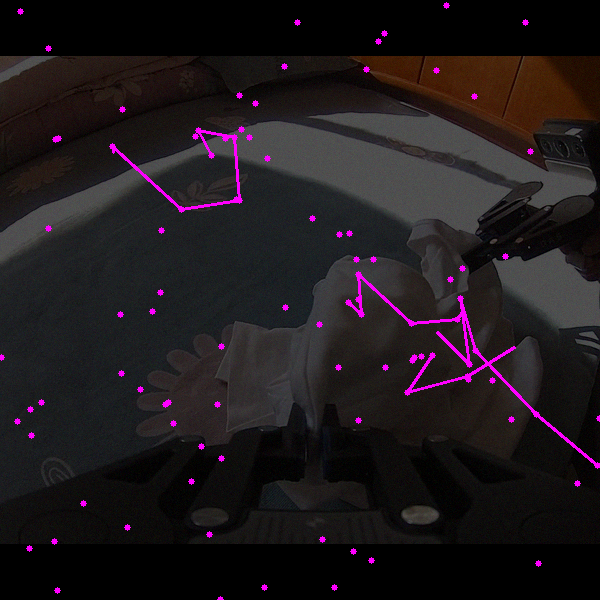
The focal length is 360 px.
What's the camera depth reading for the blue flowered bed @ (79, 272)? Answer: 35.3 cm.
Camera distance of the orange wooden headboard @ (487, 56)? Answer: 65.7 cm.
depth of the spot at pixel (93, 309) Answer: 32.1 cm.
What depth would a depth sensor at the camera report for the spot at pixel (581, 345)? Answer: 33.7 cm.
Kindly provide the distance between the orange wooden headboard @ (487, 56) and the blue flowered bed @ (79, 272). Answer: 97.7 cm.
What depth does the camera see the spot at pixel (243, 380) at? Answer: 27.4 cm.
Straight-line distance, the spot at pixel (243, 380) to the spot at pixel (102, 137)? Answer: 67.4 cm.
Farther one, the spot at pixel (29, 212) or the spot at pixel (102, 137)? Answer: The spot at pixel (102, 137).
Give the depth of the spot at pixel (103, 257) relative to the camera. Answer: 37.4 cm.
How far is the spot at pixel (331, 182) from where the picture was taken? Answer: 51.0 cm.
